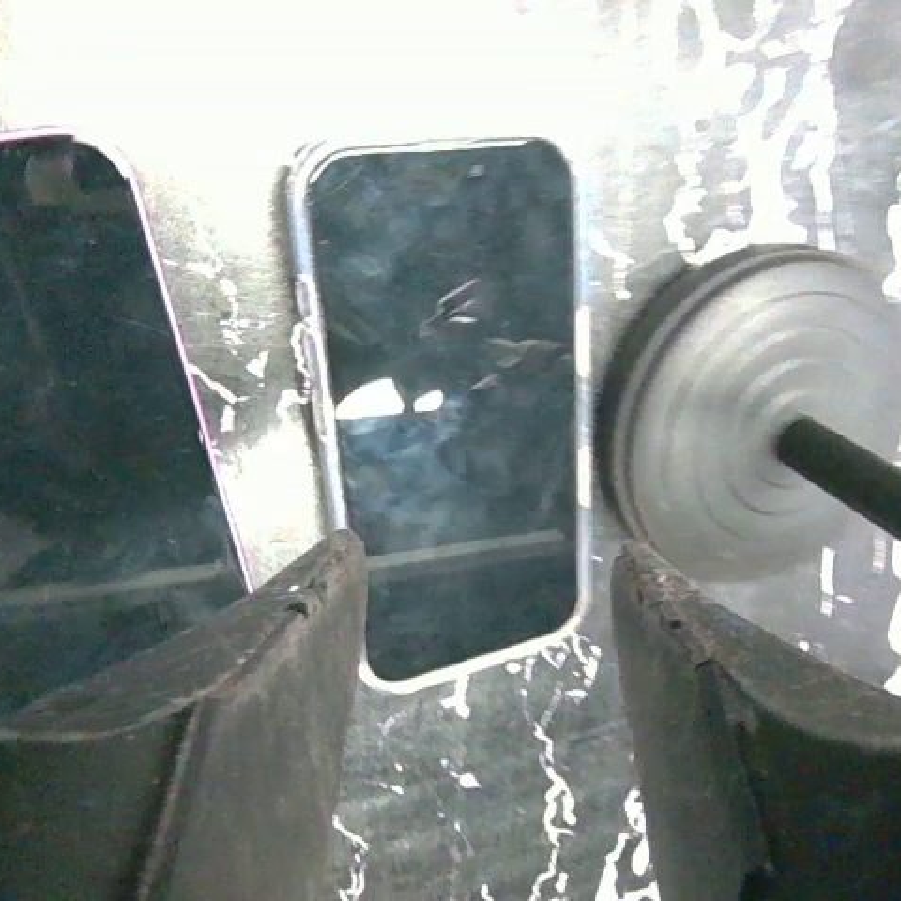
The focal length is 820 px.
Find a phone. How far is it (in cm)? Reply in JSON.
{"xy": [432, 224], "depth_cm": 19.9}
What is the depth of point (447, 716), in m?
0.258
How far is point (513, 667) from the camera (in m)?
0.264
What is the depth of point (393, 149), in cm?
19.0
